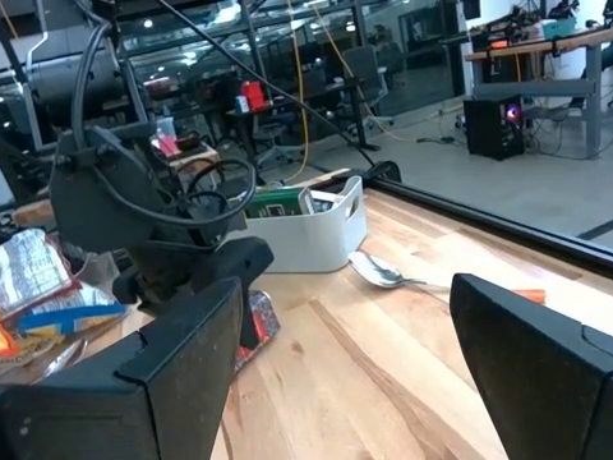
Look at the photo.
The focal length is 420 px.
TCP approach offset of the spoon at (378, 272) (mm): 325
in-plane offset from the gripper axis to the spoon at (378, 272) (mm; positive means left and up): [-59, -154]
